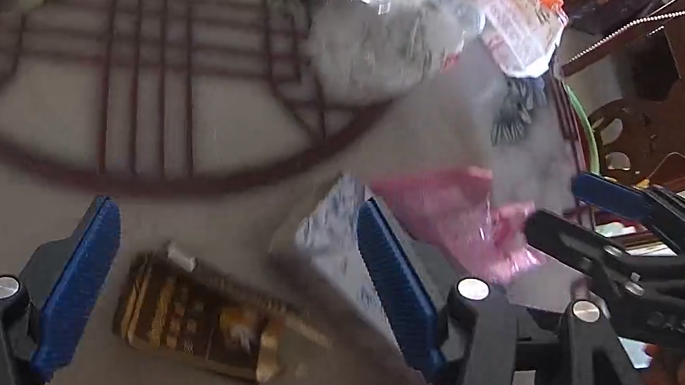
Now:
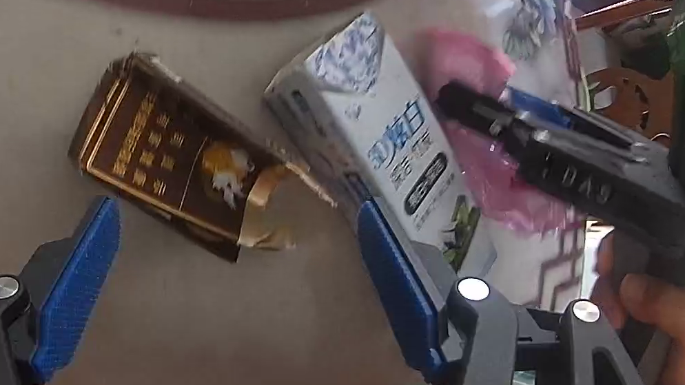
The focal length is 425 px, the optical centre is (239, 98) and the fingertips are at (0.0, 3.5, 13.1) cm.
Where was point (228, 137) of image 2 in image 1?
[238, 304]
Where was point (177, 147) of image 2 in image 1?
[198, 311]
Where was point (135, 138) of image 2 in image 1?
[163, 313]
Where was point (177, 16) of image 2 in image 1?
[185, 199]
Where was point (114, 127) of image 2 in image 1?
[145, 305]
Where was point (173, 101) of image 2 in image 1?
[190, 281]
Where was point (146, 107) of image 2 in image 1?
[169, 288]
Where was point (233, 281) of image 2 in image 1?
out of view
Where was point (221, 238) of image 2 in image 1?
[242, 373]
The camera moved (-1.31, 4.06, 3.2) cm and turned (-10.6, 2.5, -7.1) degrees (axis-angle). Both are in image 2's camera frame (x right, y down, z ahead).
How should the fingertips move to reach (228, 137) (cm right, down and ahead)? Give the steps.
In image 1: (238, 304)
Lens distortion: too large to triangulate
Depth ≈ 14.9 cm
Right of the camera = (x − centre x) × depth / focal length = (228 − 239) × 14.9 / 425 = -0.4 cm
Down from the camera = (y − centre y) × depth / focal length = (137 − 98) × 14.9 / 425 = 1.4 cm
From the fingertips = (right, down, depth) − fingertips = (-0.4, 1.4, 14.9) − (0.0, 3.5, 13.1) = (-0.4, -2.1, 1.8) cm
Between the fingers? no
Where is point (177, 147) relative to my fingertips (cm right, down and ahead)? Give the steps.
In image 1: (198, 311)
Lens distortion: too large to triangulate
Depth ≈ 14.4 cm
Right of the camera = (x − centre x) × depth / focal length = (177 − 239) × 14.4 / 425 = -2.1 cm
Down from the camera = (y − centre y) × depth / focal length = (147 − 98) × 14.4 / 425 = 1.7 cm
From the fingertips = (right, down, depth) − fingertips = (-2.1, 1.7, 14.4) − (0.0, 3.5, 13.1) = (-2.1, -1.8, 1.3) cm
Between the fingers? no
